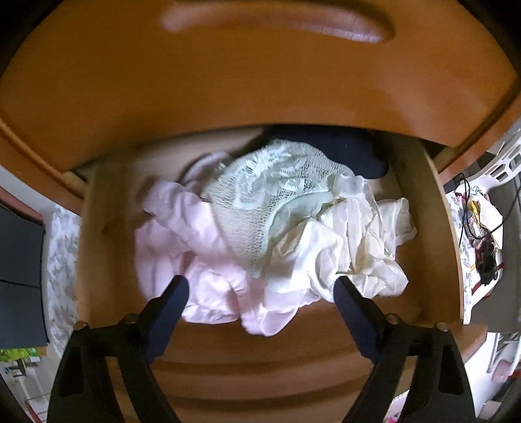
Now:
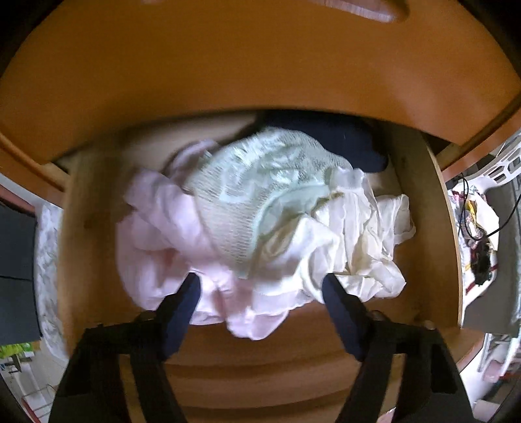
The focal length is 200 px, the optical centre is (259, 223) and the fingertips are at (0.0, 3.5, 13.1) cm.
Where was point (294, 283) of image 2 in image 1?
[303, 282]
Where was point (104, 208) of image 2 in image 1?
[122, 215]
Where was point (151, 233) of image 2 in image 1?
[169, 238]
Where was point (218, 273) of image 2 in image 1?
[232, 274]
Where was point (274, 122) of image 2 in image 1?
[280, 134]
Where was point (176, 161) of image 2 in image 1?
[190, 171]
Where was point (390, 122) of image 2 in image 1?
[388, 132]
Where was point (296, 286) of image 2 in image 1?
[304, 285]
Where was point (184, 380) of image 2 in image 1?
[199, 376]
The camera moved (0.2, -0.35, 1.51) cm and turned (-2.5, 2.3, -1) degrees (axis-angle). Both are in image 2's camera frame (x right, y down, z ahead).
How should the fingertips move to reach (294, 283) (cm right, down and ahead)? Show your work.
Same point in image 1: (303, 282)
Lens distortion: small
With the camera's turn undone = (303, 282) rotated by (2.5, -2.3, 1) degrees = (293, 273)
Disparity in y = 273 - 283 = -10 px
Pixels from centre = 273 - 223 = 50 px
Depth = (focal length * move down - pixels from centre * move ahead) / disparity = (200 * (-0.35) - 50 * 1.51) / (-10) = (-70 - 75.5) / (-10) = -145.5 / (-10) = 14.6 cm
Right of the camera ~ 2.7 cm
Down from the camera ~ 4.6 cm
From the fingertips = (right, down, depth) - fingertips = (2.7, 4.6, 14.6) - (0.0, 3.5, 13.1) = (2.7, 1.1, 1.5) cm
If I closed now, would that point be between the fingertips? maybe
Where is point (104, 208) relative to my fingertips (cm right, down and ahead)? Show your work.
Same point in image 1: (122, 215)
Lens distortion: too large to triangulate
Estimated depth ~ 16.6 cm
Right of the camera ~ -16.6 cm
Down from the camera ~ -1.6 cm
From the fingertips = (right, down, depth) - fingertips = (-16.6, -1.6, 16.6) - (0.0, 3.5, 13.1) = (-16.6, -5.1, 3.5) cm
If I closed now, would that point be between the fingertips? no
